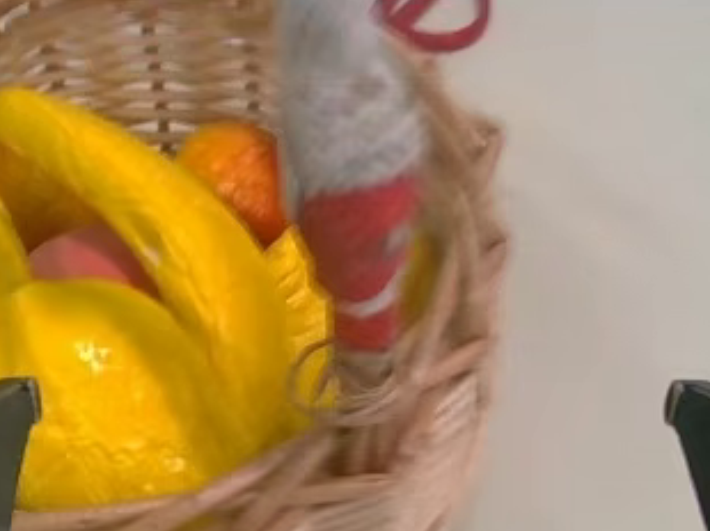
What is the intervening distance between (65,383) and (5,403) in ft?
0.369

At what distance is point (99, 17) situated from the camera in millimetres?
294

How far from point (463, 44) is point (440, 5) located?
31 mm

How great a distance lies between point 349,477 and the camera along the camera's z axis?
0.178 m

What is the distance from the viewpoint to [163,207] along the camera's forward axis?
0.740ft

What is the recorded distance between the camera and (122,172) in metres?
0.230

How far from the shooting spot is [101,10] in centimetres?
29.3

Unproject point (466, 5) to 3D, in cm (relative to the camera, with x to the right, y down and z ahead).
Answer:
(5.3, -12.5, 44.8)

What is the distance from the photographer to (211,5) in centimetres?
29.8

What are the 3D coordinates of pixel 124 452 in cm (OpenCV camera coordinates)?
(-5.0, 4.0, 19.1)

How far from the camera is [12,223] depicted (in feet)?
0.822

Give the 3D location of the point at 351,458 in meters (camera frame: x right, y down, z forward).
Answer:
(-0.001, 0.039, 0.180)

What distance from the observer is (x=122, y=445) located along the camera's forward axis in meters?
0.192

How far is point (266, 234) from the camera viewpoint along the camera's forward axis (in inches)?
10.88
